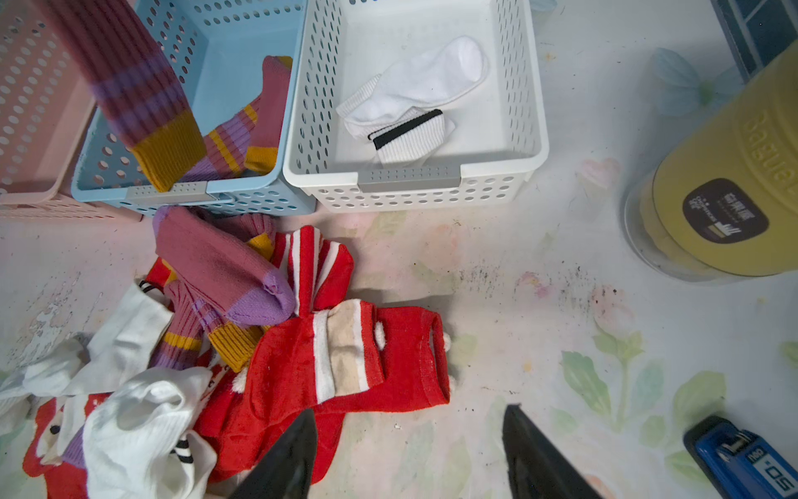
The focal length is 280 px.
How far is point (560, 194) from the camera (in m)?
0.29
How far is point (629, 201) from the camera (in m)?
0.26
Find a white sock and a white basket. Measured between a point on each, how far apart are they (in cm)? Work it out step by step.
White sock: pixel (433, 78), depth ~ 33.3 cm
White basket: pixel (361, 35), depth ~ 37.5 cm
Difference in the image plane ~ 12.1 cm
Depth difference = 37.5 - 33.3 = 4.2 cm
Distance = sqrt(difference in the image plane**2 + depth difference**2) = sqrt(12.1**2 + 4.2**2) = 12.8 cm
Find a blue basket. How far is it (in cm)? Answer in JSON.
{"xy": [217, 38], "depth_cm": 40.5}
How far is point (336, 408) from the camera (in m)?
0.24
